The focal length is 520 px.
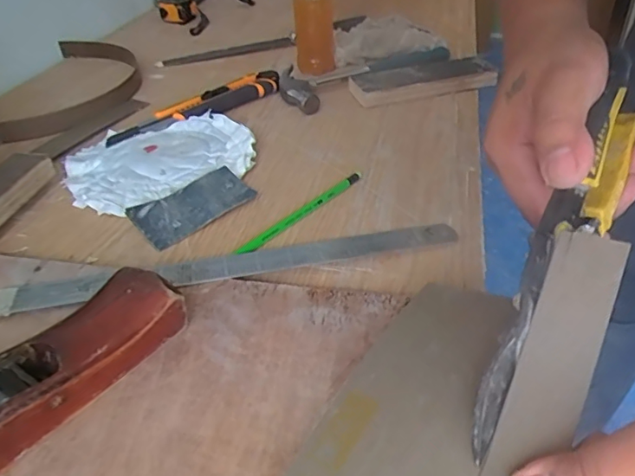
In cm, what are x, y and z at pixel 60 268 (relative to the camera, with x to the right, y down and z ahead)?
(-18.6, 2.2, 38.7)

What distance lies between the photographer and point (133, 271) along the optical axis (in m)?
0.33

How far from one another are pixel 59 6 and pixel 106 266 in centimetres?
44.8

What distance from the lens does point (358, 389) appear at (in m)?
0.26

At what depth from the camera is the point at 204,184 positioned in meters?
0.47

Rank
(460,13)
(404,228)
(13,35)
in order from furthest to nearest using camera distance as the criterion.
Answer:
(460,13)
(13,35)
(404,228)

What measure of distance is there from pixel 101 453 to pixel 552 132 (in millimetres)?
274

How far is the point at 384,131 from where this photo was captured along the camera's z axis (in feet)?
1.81

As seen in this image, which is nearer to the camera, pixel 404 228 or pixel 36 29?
pixel 404 228

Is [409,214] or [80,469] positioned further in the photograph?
[409,214]

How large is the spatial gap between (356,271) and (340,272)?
0.038 ft

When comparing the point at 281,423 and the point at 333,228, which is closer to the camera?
the point at 281,423

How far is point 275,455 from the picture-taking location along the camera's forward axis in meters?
0.26

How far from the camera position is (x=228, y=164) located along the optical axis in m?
0.50

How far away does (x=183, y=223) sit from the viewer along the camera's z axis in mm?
436

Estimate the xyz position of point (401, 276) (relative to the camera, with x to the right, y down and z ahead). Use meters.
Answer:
(0.061, 0.028, 0.373)

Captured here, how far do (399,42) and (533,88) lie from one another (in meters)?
0.48

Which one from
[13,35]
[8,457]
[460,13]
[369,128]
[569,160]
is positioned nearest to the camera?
[569,160]

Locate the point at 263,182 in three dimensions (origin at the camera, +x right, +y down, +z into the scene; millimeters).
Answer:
(-49, -52, 483)

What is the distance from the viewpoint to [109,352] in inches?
11.47

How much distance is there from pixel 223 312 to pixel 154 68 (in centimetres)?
48.3

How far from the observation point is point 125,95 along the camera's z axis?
0.64 m

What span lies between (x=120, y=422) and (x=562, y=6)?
13.15 inches
